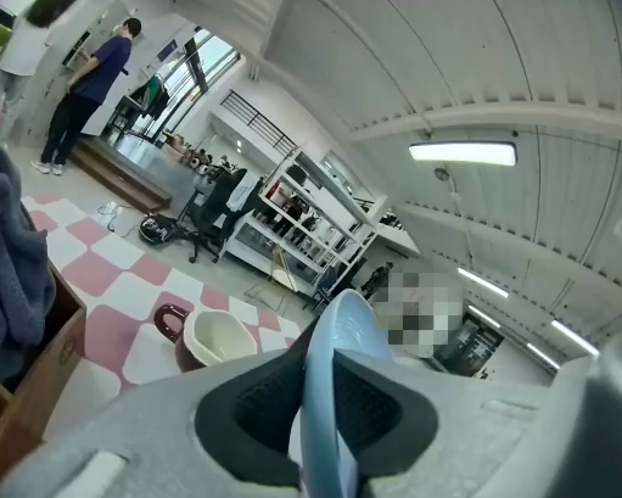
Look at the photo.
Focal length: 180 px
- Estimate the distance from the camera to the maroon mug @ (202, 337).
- approximately 0.19 m
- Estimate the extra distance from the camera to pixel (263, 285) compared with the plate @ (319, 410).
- approximately 2.44 m
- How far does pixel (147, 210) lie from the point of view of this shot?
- approximately 1.75 m
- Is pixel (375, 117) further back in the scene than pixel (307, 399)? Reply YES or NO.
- YES
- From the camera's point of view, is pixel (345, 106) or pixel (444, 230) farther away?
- pixel (444, 230)
